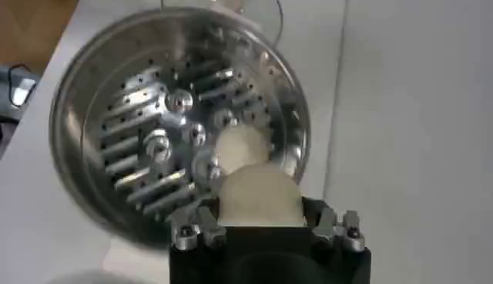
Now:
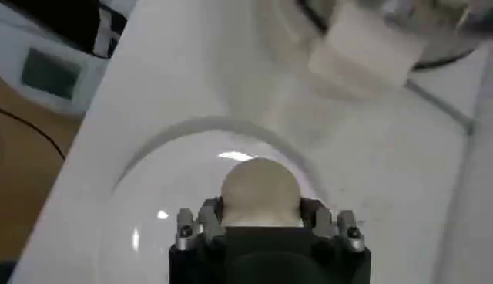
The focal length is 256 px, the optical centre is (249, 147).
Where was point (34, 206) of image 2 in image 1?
out of view
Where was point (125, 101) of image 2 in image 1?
out of view
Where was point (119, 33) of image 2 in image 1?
hidden
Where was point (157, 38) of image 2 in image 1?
[13, 206]
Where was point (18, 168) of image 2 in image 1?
out of view
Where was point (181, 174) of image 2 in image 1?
out of view
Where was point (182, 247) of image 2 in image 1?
on the gripper
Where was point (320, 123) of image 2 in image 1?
hidden
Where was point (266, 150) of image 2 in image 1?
out of view
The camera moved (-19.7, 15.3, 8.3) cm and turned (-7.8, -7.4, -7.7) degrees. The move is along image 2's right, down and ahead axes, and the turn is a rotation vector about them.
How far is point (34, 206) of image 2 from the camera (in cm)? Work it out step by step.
Match in image 1: out of view, so can't triangulate
Depth by eye ≈ 104.1 cm
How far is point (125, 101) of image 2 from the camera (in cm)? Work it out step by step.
Match in image 1: out of view, so can't triangulate
Depth by eye ≈ 37.3 cm
